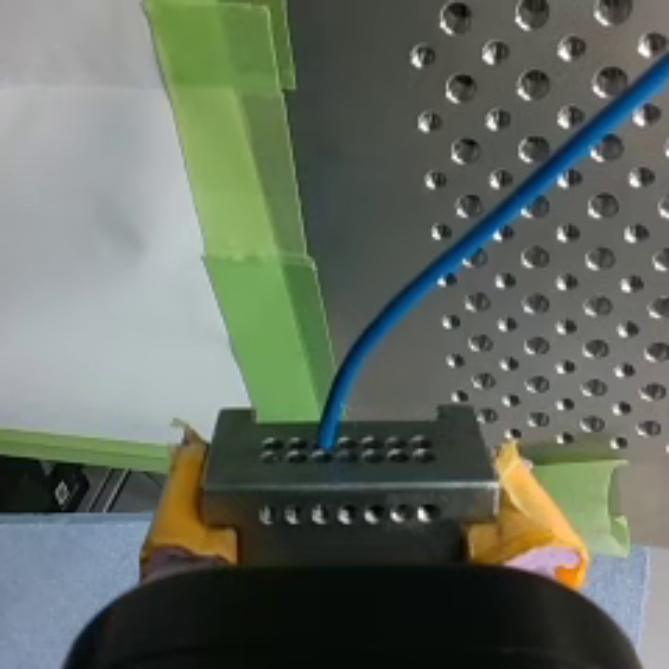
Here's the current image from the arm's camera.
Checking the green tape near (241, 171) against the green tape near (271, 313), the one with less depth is the green tape near (241, 171).
